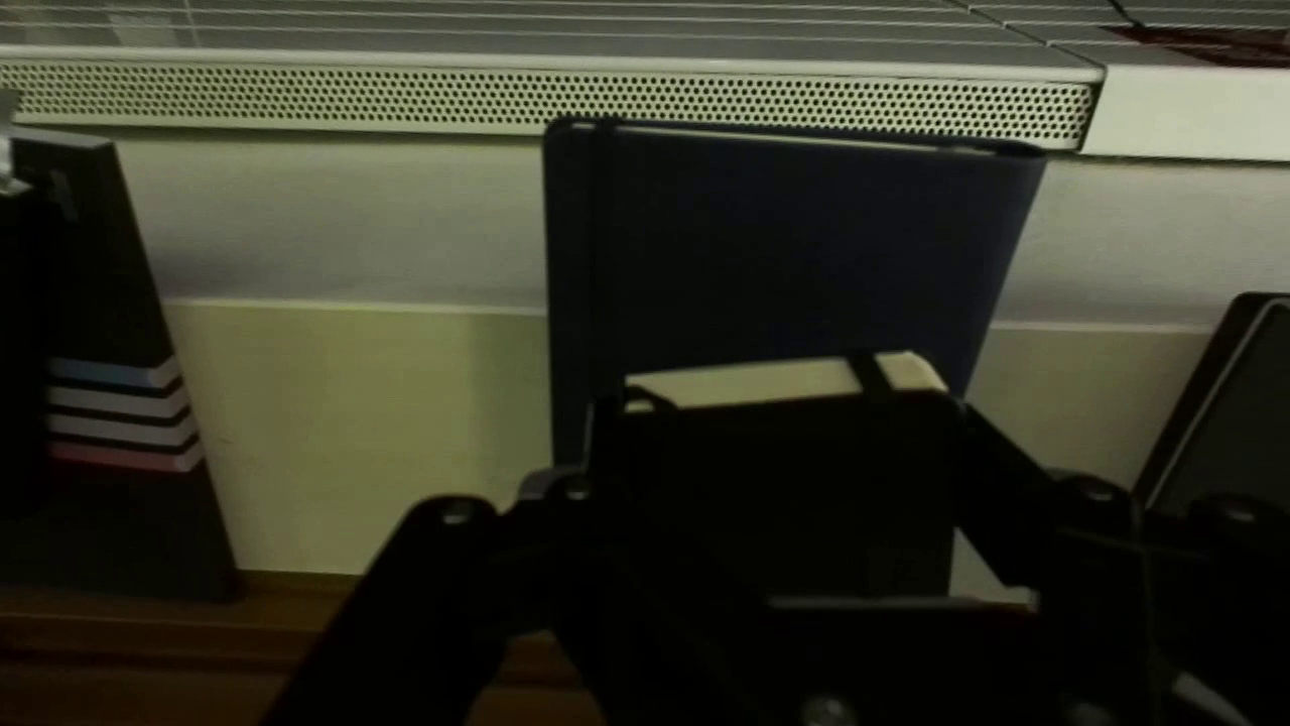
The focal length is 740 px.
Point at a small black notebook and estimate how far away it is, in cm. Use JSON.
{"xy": [754, 243], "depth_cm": 22.1}
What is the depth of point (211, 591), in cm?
33.2
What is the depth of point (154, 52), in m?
0.394
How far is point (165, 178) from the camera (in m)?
0.378
